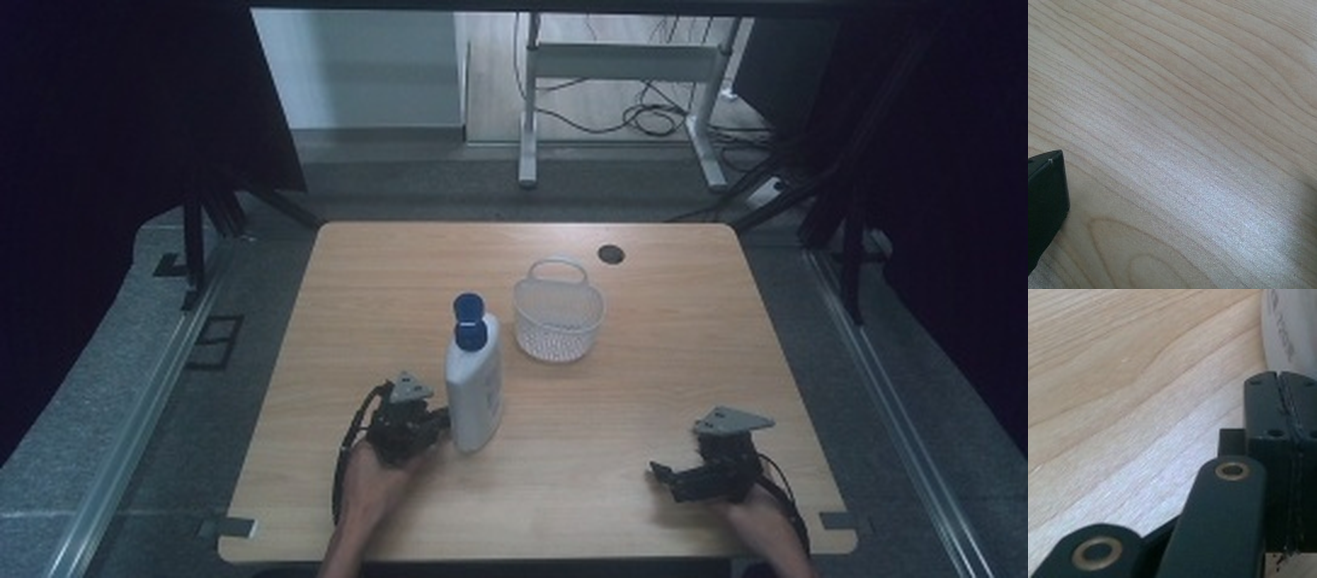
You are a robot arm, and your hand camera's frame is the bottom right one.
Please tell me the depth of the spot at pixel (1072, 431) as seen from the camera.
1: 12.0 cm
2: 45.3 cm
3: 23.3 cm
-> 1: 12.0 cm
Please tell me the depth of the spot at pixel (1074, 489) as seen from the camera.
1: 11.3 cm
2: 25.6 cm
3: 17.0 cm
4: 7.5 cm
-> 1: 11.3 cm
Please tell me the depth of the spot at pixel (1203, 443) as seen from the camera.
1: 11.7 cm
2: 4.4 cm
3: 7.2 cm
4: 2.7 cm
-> 1: 11.7 cm
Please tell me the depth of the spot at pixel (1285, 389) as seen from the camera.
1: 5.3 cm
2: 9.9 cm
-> 2: 9.9 cm
